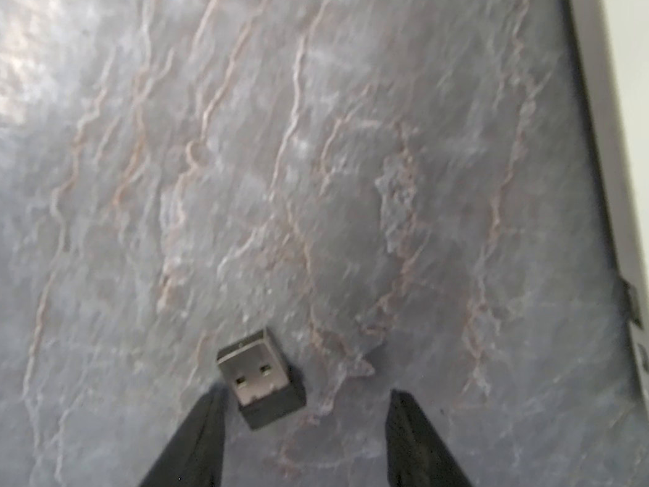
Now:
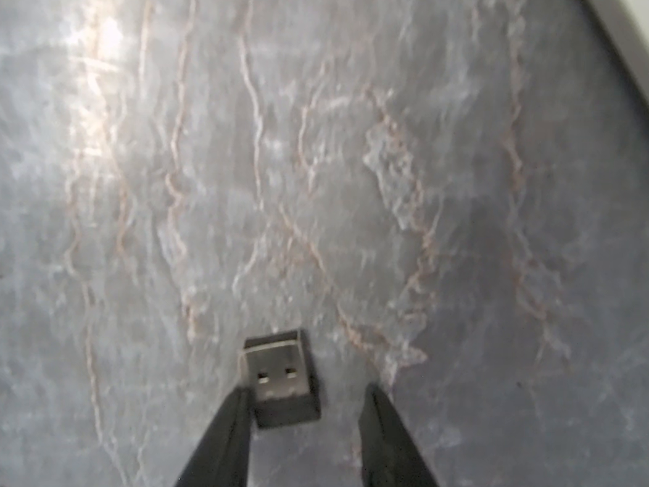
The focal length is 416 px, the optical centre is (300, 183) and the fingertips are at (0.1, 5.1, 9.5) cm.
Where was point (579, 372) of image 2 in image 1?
[491, 409]
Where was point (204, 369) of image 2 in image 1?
[163, 341]
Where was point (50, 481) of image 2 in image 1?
out of view
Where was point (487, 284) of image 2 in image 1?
[442, 317]
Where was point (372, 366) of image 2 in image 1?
[324, 371]
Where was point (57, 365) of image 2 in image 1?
[1, 305]
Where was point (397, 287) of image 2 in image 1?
[368, 303]
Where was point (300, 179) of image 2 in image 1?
[314, 183]
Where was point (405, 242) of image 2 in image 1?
[387, 264]
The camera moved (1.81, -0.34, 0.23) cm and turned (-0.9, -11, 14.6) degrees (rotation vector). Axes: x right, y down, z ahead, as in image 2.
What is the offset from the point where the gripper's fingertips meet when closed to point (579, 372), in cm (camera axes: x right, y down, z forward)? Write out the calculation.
Match in image 1: (491, 409)
Lens distortion: small
With the camera's turn undone = (491, 409) rotated by (0.9, 11, -14.6) degrees = (655, 357)
Parallax in x = 655 - 579 = 76 px
Pixels from centre = 655 - 300 = 355 px
Depth = (focal length * move right - pixels from centre * move ahead) / parallax = (416 * 1.81 - 355 * 0.23) / 76 = (752.96 - 81.65) / 76 = 671.31 / 76 = 8.8 cm
Right of the camera ≈ 5.9 cm
Down from the camera ≈ 3.8 cm
Offset = (right, down, depth) - fingertips = (5.9, 3.8, 8.8) - (0.1, 5.1, 9.5) = (5.8, -1.3, -0.7) cm
Between the fingers? no
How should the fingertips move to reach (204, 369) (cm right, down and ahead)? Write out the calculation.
Match in image 1: (163, 341)
Lens distortion: small
With the camera's turn undone = (163, 341) rotated by (0.9, 11, -14.6) degrees = (288, 347)
Parallax in x = 288 - 204 = 84 px
Pixels from centre = 288 - 300 = -12 px
Depth = (focal length * move right - pixels from centre * move ahead) / parallax = (416 * 1.81 - (-12) * 0.23) / 84 = (752.96 - (-2.76)) / 84 = 755.72 / 84 = 9.0 cm
Right of the camera ≈ -2.1 cm
Down from the camera ≈ 3.8 cm
Offset = (right, down, depth) - fingertips = (-2.1, 3.8, 9.0) - (0.1, 5.1, 9.5) = (-2.2, -1.3, -0.5) cm
Between the fingers? maybe
